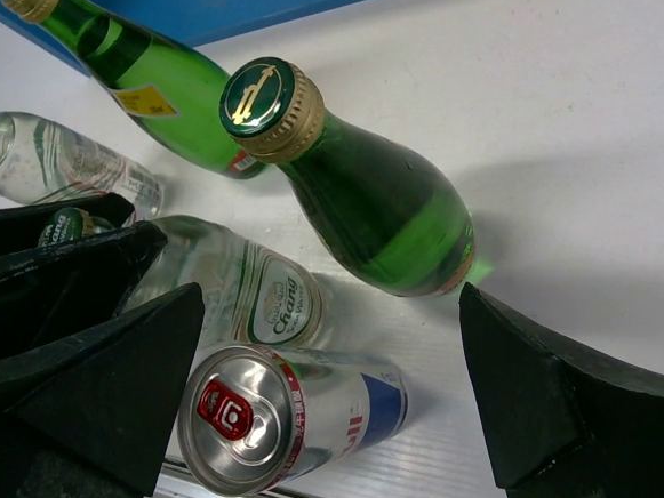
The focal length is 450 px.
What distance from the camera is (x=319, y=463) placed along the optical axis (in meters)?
0.18

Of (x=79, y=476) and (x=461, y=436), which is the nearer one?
(x=79, y=476)

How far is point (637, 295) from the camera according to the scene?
0.23 meters

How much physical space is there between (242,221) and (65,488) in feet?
0.93

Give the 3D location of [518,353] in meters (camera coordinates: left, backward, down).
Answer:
(-0.041, -0.097, 0.023)

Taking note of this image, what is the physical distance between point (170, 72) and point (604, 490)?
282 mm

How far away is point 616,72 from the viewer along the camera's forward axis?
10.15 inches

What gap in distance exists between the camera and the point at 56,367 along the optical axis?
8.1 centimetres

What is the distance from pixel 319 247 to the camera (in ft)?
1.05

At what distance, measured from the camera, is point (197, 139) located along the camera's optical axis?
303mm

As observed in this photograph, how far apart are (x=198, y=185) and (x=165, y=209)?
40mm

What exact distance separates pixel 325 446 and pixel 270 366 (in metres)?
0.04

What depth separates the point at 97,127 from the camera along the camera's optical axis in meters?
0.48

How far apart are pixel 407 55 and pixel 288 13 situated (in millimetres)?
123

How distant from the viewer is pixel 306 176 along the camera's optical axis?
14.5cm

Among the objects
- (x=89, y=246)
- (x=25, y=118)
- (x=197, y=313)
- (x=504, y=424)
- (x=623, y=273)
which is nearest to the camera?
(x=504, y=424)

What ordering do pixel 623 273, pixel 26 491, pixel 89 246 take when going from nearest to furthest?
pixel 26 491, pixel 89 246, pixel 623 273

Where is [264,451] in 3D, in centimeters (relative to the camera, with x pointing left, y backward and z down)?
(2.3, -15.7, 7.0)

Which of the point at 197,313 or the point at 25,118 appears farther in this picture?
the point at 25,118

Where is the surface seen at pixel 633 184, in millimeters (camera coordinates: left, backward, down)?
(-166, -240, -36)

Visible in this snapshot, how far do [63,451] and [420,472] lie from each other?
220 mm

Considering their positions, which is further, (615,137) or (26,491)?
(615,137)

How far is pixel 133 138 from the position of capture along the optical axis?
0.45m
